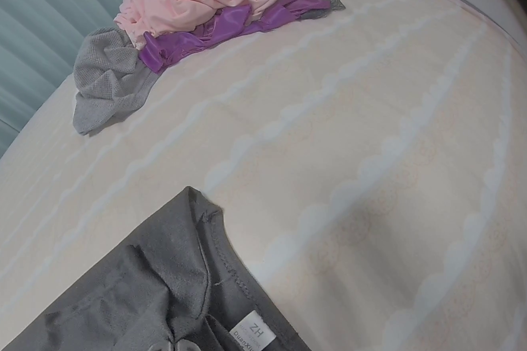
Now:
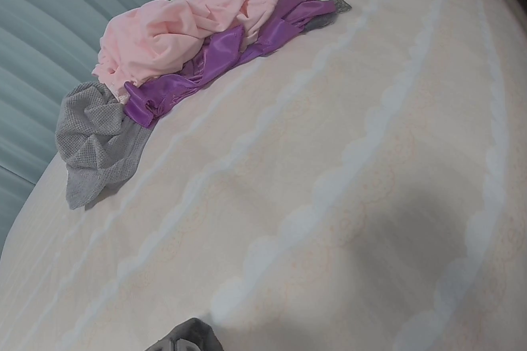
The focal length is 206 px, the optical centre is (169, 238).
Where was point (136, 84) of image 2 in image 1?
[154, 35]
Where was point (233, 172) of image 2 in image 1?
[226, 103]
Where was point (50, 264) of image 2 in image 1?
[48, 185]
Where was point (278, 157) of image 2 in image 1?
[259, 96]
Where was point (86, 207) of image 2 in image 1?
[91, 134]
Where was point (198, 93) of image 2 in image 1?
[204, 51]
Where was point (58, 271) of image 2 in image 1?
[59, 188]
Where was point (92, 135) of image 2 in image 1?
[109, 70]
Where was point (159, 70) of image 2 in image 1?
[175, 27]
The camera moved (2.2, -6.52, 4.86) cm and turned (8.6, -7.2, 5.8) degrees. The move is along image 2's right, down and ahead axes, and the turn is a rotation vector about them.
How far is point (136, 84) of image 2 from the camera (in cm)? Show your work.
In image 1: (154, 35)
Lens distortion: too large to triangulate
Depth ≈ 22.3 cm
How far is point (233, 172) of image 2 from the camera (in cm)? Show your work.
In image 1: (226, 103)
Lens distortion: too large to triangulate
Depth ≈ 14.0 cm
